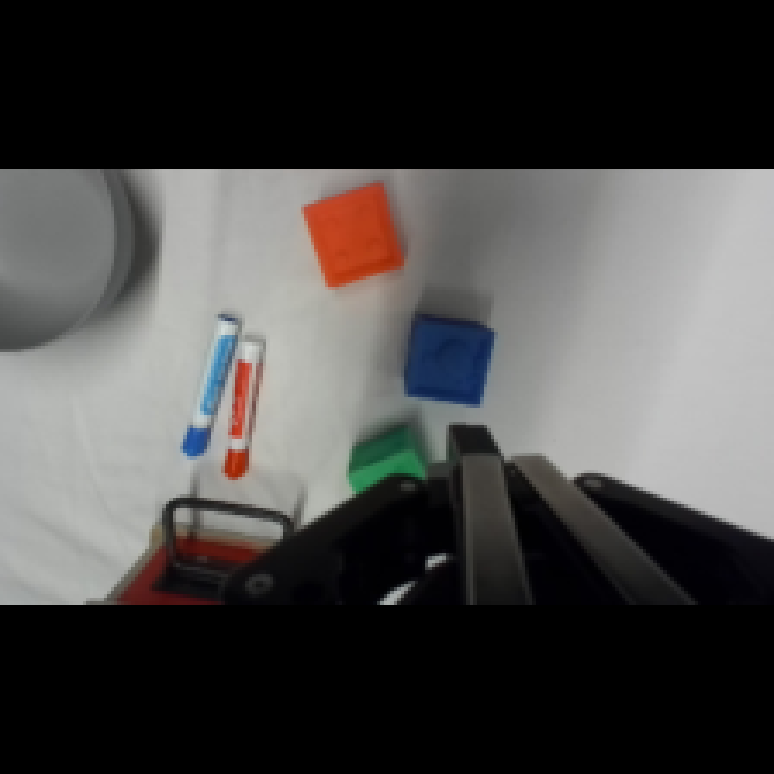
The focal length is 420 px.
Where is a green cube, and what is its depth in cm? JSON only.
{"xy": [399, 454], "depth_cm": 30.5}
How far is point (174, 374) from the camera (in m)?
0.346
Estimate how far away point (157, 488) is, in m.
0.372
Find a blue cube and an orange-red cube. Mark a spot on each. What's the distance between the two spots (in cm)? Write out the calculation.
Blue cube: pixel (450, 361), depth ≈ 28.4 cm
Orange-red cube: pixel (354, 236), depth ≈ 27.1 cm
Difference in the image plane ≈ 10.3 cm
Depth difference = 28.4 - 27.1 = 1.3 cm
Straight-line distance = sqrt(difference in the image plane^2 + depth difference^2) = sqrt(10.3^2 + 1.3^2) = 10.4 cm
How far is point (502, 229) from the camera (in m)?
0.313
